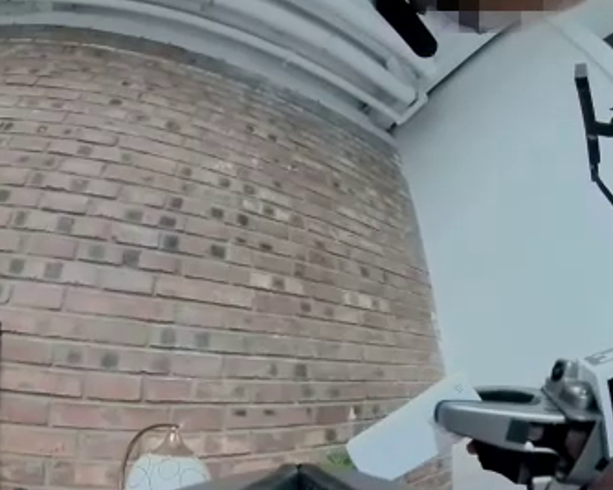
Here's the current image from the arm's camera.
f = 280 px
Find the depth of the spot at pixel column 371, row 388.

about 76.7 cm

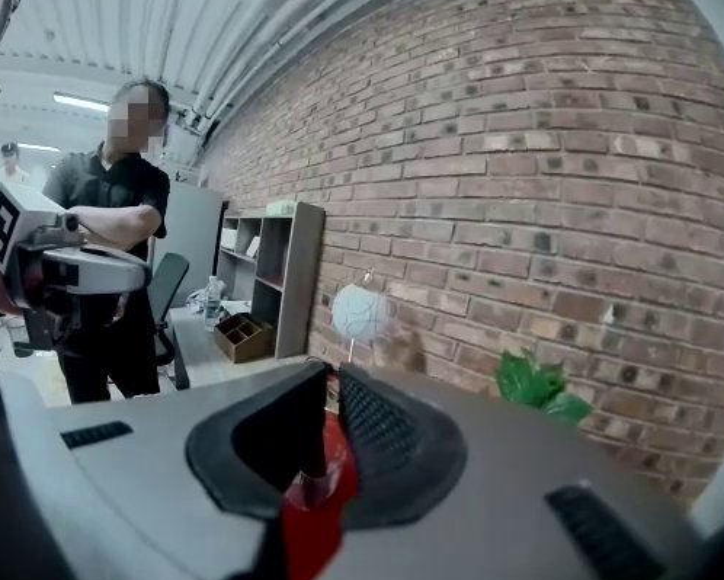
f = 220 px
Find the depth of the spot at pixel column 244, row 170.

about 138.3 cm

